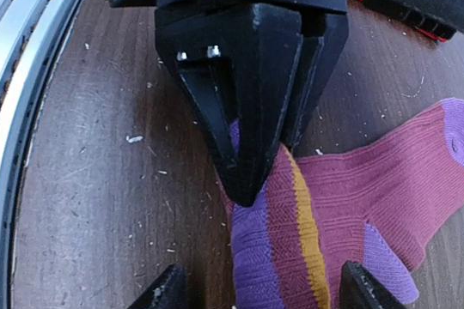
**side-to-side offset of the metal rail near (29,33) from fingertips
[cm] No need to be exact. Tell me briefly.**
That's 14cm left.

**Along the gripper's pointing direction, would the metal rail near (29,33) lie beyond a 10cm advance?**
no

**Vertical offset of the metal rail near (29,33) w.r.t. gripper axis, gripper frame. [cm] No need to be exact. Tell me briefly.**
Estimate: 8cm up.

